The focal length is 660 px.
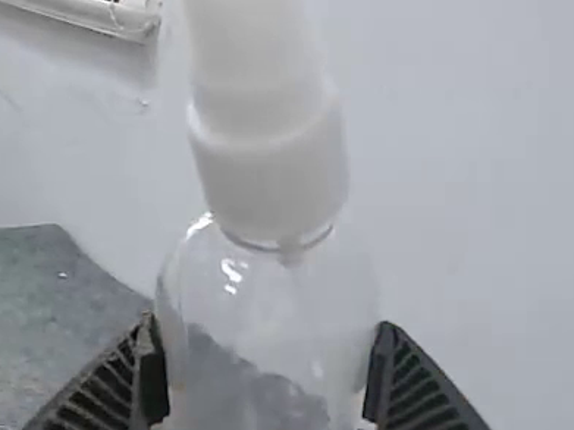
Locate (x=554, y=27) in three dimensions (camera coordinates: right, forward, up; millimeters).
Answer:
(195, 481, 137)

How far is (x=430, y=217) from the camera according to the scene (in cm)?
55.1

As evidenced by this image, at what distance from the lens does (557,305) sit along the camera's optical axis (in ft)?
1.65

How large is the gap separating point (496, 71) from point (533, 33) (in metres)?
0.04

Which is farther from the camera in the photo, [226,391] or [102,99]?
[102,99]

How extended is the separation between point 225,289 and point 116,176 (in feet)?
2.52

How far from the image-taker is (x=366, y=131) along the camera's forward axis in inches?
22.96

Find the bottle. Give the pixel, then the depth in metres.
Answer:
[264, 338], 0.116 metres

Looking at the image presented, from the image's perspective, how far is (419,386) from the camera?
10.8cm

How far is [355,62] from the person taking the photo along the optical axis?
58.4cm

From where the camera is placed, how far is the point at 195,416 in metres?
0.13

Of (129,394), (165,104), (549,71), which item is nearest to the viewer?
(129,394)

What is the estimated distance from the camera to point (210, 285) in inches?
4.59

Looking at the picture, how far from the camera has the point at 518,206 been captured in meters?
0.51

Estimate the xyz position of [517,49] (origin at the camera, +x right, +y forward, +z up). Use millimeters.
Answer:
(174, 498, 125)

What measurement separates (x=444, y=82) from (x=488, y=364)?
232mm

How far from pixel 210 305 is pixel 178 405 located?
2.3cm

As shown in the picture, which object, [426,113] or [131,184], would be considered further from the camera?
[131,184]
